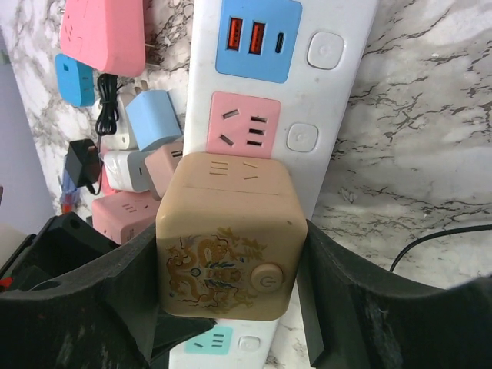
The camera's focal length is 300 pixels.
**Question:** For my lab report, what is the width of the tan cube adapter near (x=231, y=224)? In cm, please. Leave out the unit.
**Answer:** 5.3

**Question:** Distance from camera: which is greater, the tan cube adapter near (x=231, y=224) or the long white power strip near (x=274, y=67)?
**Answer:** long white power strip

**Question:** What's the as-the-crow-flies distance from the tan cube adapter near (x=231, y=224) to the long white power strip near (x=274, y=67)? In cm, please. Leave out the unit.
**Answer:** 7.6

